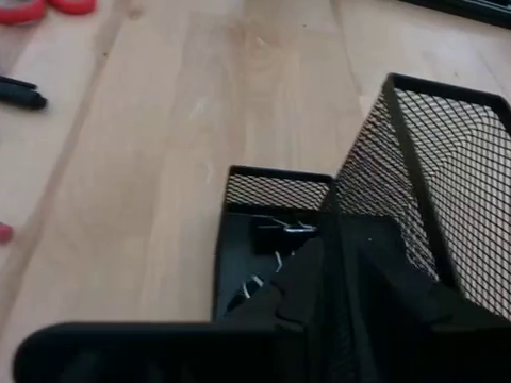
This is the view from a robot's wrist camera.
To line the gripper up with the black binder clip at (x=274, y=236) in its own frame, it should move 2.7 centimeters to the left and 3.0 centimeters down.
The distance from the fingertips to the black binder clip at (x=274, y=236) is 7.6 centimeters.
